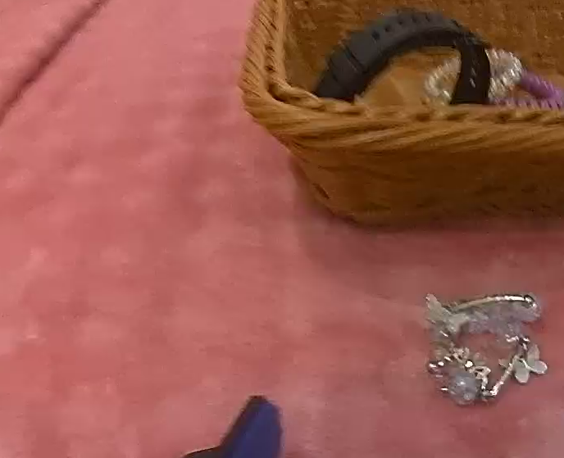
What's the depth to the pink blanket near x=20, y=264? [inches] 7.4 in.
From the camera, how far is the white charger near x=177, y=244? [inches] There isn't a white charger in this view.
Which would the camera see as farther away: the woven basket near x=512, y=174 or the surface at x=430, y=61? The surface at x=430, y=61.
